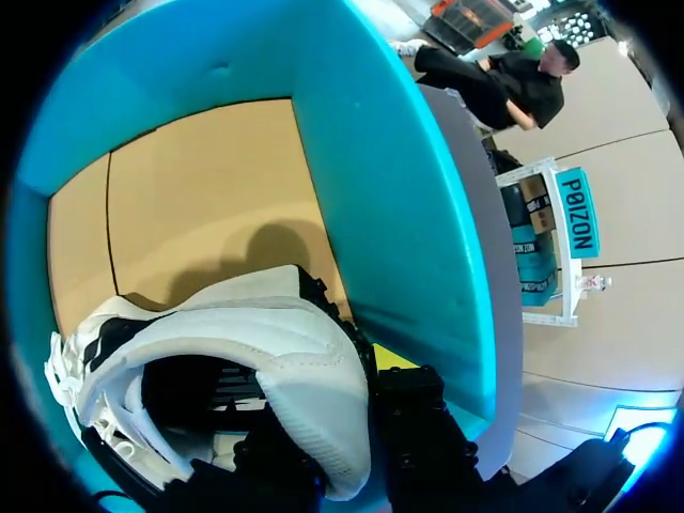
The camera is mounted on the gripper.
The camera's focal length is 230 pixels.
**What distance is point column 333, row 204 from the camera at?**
16.2 cm

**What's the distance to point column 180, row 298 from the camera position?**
13.8 cm

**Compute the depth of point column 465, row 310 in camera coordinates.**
8.1 cm

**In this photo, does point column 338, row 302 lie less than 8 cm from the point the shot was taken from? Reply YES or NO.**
NO

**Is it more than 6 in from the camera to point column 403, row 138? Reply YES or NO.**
NO

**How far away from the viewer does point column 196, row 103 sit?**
12.8 cm

